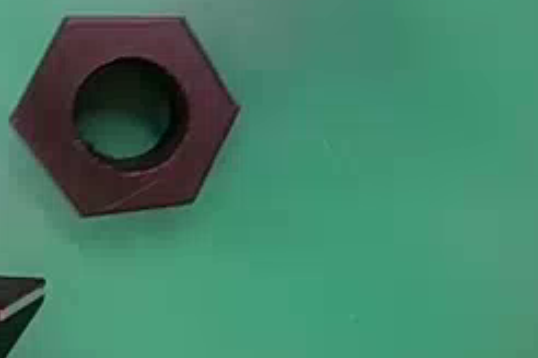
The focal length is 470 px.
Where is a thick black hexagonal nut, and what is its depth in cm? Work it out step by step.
Position in the image: (158, 180)
Edges: (76, 206), (179, 18)
Span in pixels = √((179 - 76)² + (206 - 18)²) = 214 px
Actual span ≈ 9.3 cm
Distance from the camera = focal length · actual span / span in pixels = 470 · 9.3 / 214 = 20.4 cm
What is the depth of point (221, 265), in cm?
28.0
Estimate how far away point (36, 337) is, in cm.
24.9
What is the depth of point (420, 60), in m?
0.317
